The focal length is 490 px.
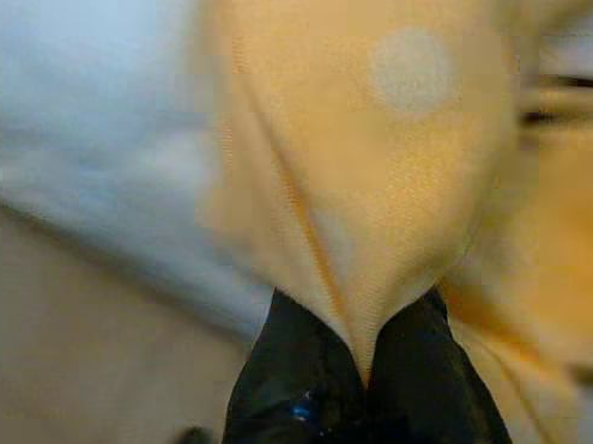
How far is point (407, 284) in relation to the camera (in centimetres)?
6.4

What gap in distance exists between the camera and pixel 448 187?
66mm

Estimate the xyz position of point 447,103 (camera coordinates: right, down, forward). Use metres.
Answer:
(0.021, -0.016, 0.067)

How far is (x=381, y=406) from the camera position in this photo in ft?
0.201

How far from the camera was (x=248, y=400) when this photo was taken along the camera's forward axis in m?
0.060

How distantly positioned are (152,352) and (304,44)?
886 mm

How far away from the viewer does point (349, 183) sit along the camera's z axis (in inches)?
2.49

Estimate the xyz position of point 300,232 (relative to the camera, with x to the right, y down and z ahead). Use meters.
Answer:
(0.000, 0.002, 0.064)

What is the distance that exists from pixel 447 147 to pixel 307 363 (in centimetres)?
3.5

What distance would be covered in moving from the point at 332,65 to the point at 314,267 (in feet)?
0.091

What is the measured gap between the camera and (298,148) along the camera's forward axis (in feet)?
0.212

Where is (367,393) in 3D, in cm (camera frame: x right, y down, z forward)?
(0.9, 2.3, 6.3)

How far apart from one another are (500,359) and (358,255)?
0.183 feet

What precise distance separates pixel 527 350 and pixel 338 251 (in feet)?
0.199

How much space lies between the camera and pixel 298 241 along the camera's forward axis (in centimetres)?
6.4

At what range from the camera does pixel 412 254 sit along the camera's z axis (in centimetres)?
6.3

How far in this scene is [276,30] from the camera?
0.228ft

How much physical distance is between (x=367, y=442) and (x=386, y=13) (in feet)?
0.187
